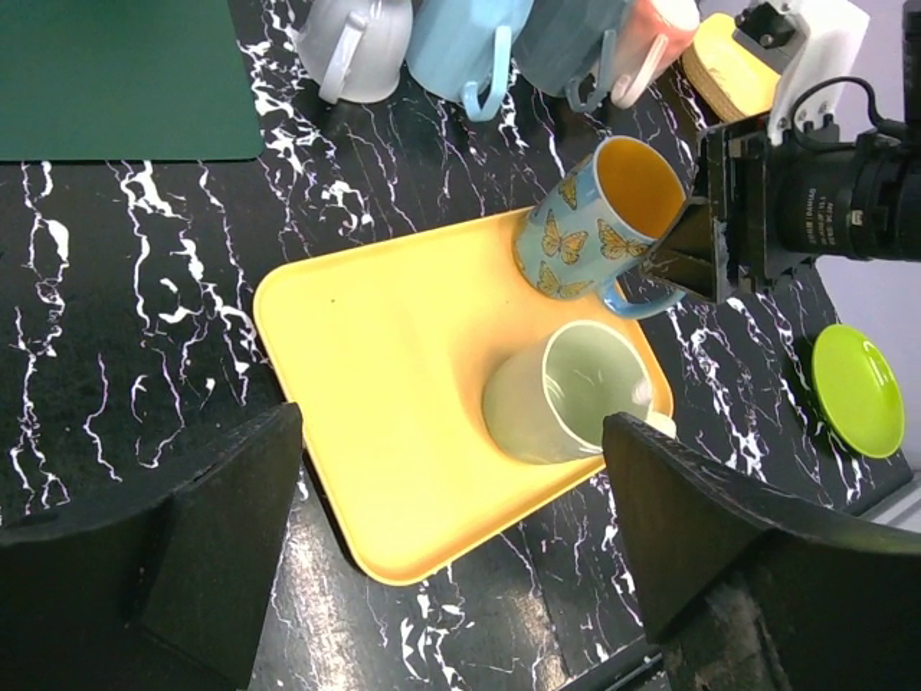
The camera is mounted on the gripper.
Q1. Which of right or left would make the claim 'the white mug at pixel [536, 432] isn't on the gripper's ___' a lie, judging by the camera view?
A1. right

Q2. Turned upside down, would this picture show the white mug on the gripper's right?
A2. no

